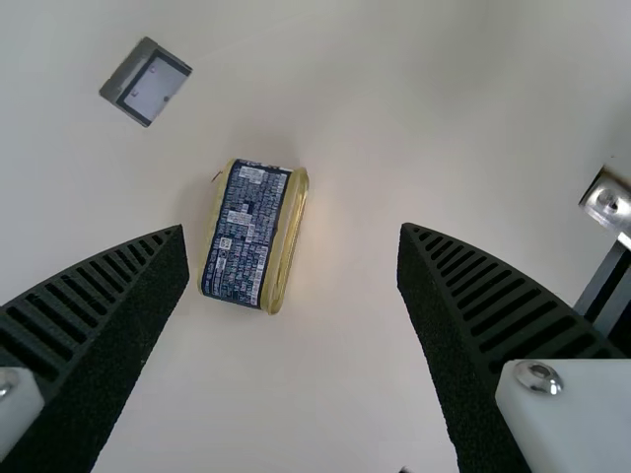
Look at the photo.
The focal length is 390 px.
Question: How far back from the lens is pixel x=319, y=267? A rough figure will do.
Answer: Around 29 centimetres.

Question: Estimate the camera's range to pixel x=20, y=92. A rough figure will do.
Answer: Around 31 centimetres.

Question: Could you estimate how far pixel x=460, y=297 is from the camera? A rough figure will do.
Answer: Around 9 centimetres.

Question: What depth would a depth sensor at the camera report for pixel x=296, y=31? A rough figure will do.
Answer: Around 31 centimetres.

